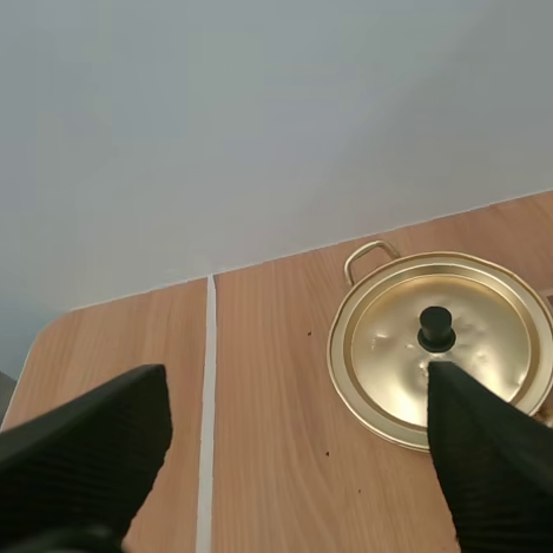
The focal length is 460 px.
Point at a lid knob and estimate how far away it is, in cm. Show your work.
Location: (436, 337)
Edges: (436, 307), (436, 351)
Size in the image = 351 - 307 = 44 px
Physical size ~ 3.3 cm
Distance = focal length * physical size / size in the image = 460 * 3.3 / 44 = 34.5 cm
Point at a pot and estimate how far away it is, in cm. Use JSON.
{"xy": [458, 308], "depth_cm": 35.6}
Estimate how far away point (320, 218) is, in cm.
50.3
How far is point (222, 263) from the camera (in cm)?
52.7
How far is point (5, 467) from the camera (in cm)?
6.5
